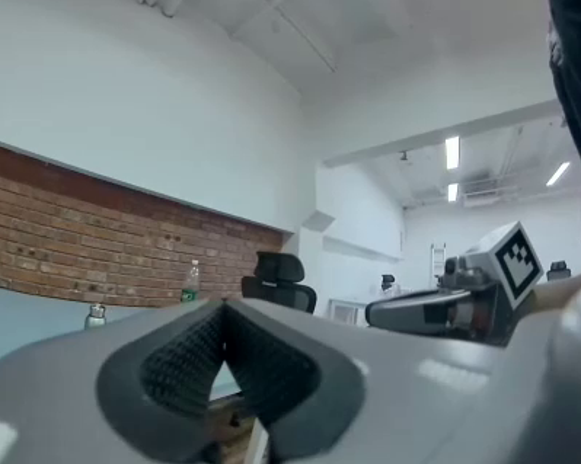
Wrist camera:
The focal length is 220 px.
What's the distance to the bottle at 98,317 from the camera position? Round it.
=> 51 cm
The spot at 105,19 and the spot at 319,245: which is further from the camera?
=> the spot at 319,245
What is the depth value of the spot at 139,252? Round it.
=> 101 cm
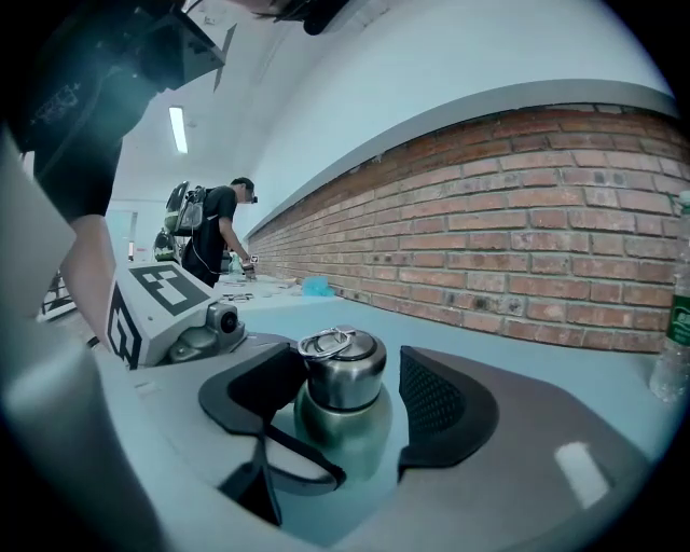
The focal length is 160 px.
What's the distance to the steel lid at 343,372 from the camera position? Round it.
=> 7 cm
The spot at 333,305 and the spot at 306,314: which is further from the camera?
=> the spot at 333,305
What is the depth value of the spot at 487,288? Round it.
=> 36 cm
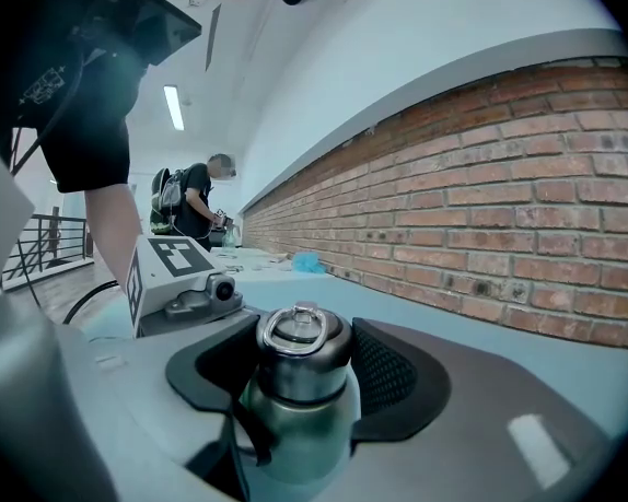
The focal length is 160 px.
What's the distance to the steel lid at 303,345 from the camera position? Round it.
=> 7 cm
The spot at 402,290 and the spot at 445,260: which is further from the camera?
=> the spot at 402,290
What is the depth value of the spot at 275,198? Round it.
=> 161 cm
